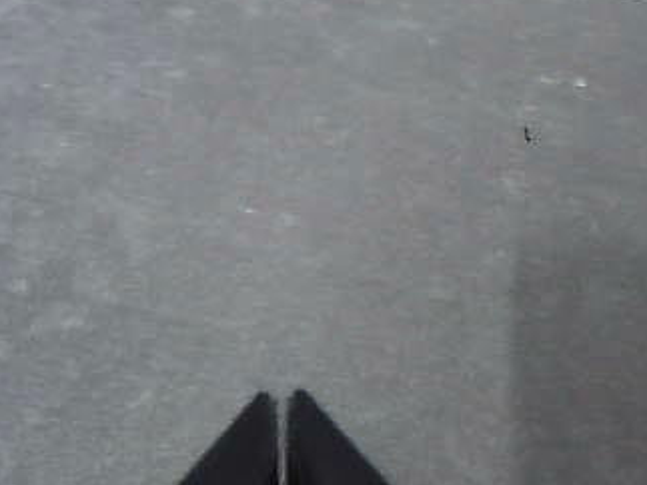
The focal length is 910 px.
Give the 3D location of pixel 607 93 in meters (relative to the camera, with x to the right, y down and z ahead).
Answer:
(0.168, -0.088, 0.540)

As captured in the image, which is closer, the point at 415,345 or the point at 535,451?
the point at 535,451

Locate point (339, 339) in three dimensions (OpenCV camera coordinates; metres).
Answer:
(0.006, 0.035, 0.329)

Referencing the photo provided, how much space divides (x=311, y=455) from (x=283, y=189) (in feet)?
0.993

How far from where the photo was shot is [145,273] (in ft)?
1.127

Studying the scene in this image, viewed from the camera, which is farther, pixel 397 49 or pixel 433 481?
pixel 397 49

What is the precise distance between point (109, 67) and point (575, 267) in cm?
26.3

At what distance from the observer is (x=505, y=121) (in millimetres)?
494

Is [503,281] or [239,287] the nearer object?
[239,287]

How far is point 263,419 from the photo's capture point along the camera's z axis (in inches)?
4.81

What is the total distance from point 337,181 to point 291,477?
1.029 feet

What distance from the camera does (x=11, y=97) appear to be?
44.1cm

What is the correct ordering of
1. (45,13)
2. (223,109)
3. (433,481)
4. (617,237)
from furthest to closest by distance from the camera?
(45,13), (223,109), (617,237), (433,481)

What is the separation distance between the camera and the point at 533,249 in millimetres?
395

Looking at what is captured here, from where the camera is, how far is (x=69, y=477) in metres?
0.264

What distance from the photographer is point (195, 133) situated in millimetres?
437

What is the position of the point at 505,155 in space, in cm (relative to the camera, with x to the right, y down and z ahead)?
(9.2, -4.4, 46.1)

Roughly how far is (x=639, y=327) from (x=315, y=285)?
127 millimetres

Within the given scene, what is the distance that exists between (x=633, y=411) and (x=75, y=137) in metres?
0.265

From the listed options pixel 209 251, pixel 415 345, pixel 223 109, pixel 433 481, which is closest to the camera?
pixel 433 481

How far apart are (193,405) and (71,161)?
156 millimetres

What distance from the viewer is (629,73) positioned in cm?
57.3

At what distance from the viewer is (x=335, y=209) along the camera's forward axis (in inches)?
15.66
